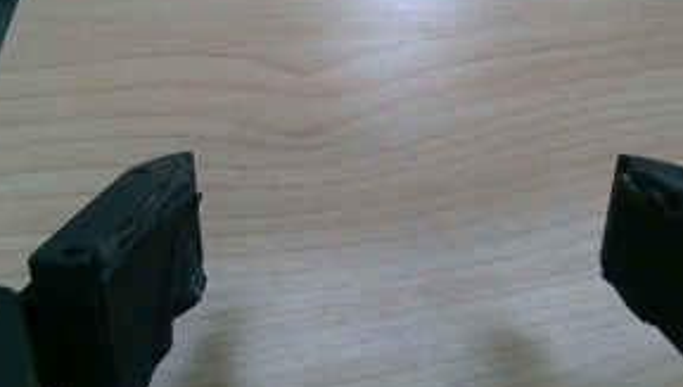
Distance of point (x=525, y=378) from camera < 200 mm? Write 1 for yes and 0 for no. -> 1
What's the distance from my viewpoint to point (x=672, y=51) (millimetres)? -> 170
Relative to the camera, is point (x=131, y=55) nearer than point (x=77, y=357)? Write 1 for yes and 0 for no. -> 0
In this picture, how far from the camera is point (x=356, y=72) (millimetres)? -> 157
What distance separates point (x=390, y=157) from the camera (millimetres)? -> 139
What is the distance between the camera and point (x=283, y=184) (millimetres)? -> 133
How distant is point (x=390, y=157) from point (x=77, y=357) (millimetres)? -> 91
